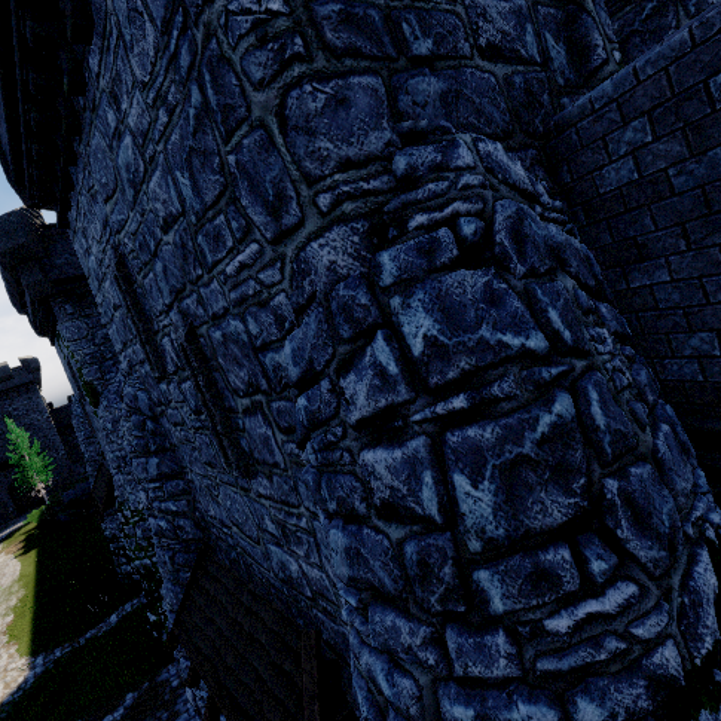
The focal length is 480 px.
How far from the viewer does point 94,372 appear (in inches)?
771

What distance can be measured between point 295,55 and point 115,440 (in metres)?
19.5

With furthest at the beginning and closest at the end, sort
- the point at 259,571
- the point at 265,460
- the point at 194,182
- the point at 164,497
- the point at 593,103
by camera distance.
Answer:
the point at 164,497
the point at 259,571
the point at 265,460
the point at 194,182
the point at 593,103

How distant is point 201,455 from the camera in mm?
7517

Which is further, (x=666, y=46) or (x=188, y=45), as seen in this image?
(x=188, y=45)

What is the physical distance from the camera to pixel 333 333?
9.71 feet

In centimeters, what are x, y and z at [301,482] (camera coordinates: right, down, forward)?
(-53, 111, 456)

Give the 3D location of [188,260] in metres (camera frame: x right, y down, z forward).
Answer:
(-1.73, -1.03, 4.91)

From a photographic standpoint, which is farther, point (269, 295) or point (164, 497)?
point (164, 497)

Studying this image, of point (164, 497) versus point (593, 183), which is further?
point (164, 497)

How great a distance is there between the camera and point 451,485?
240cm

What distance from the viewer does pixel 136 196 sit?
5.58 metres

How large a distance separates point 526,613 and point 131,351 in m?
8.57

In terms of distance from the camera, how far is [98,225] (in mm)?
7704

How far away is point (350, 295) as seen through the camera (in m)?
2.79

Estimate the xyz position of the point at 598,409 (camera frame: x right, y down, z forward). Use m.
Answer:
(1.20, 0.24, 2.33)

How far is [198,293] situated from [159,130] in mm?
1563

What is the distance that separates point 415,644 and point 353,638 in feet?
3.11

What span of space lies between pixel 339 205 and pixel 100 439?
24040 mm

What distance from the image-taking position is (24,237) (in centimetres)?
1784

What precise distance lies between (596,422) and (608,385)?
30 centimetres

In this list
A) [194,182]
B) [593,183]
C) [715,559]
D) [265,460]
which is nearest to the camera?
[715,559]

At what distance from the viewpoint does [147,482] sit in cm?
981
